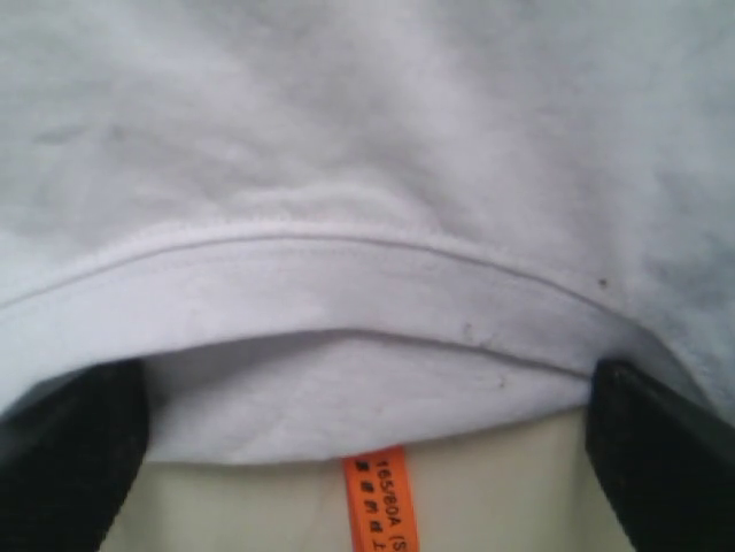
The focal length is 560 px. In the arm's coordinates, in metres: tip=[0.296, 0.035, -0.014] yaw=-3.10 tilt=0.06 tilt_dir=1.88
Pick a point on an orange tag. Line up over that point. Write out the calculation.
Orange tag: pixel (379, 491)
Going straight down, the gripper lands at: (373, 401)
Error right in the picture ≈ 0.001 m
Error up in the picture ≈ -0.016 m
Picture right, in the arm's axes = (cos(yaw), sin(yaw)) = (cos(-3.10), sin(-3.10)) = (-0.999, -0.042)
Picture up, in the arm's axes = (-sin(yaw), cos(yaw)) = (0.042, -0.999)
Move = error right × picture right + error up × picture up = 0.001 × (-0.999, -0.042) + (-0.016) × (0.042, -0.999) = (-0.002, 0.016) m
New position = tip + move = (0.296, 0.035) + (-0.002, 0.016) = (0.294, 0.051) m
Length of the move = √((-0.002)² + 0.016²) = 0.016 m
Lined up to begin with (within 0.02 m)? 0.016 < 0.02, so yes
